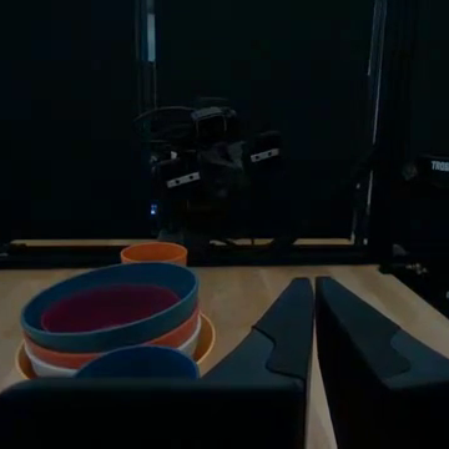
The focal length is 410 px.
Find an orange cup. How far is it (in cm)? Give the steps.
Location: (152, 251)
Opposite edges: (121, 251), (186, 254)
Apparent size = √((186 − 121)² + (254 − 251)²) = 65 px
Actual size ≈ 7.8 cm
Distance = focal length × actual size / apparent size = 410 × 7.8 / 65 = 49.2 cm
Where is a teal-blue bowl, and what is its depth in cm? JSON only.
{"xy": [172, 276], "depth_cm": 40.8}
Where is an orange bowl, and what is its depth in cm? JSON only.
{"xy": [205, 343], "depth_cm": 36.3}
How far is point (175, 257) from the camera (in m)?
0.481
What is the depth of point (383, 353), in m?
0.066
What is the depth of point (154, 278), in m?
0.417
